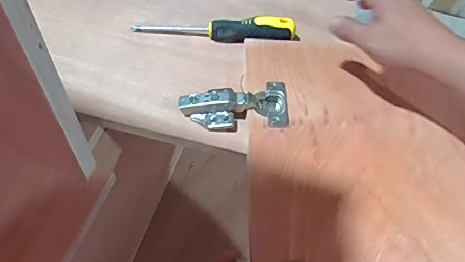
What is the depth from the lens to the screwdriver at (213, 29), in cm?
54.4
